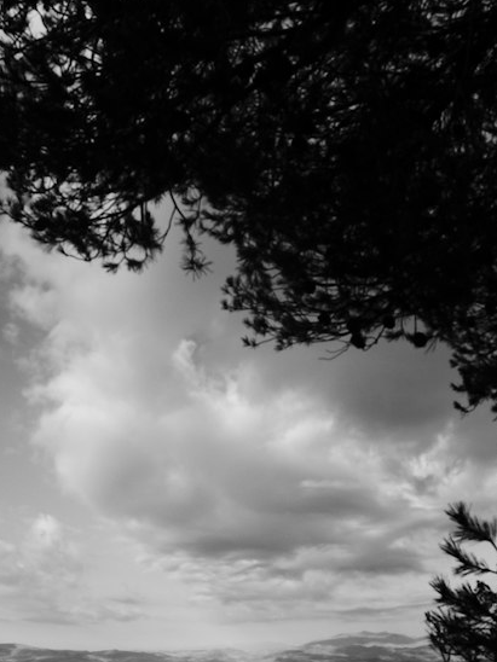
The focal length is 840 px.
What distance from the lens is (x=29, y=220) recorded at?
6.34 meters

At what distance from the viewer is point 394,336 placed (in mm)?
7112

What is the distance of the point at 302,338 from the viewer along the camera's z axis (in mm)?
7206

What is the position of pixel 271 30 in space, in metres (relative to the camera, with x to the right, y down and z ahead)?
(0.13, -1.93, 5.49)

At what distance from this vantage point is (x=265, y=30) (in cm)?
558

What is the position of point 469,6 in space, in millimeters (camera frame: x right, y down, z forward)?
(1520, -2266, 6141)

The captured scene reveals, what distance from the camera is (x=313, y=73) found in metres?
6.02

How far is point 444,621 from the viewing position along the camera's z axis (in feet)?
19.0

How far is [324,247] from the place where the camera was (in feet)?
21.7

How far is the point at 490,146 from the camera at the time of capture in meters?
6.56

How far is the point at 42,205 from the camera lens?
245 inches
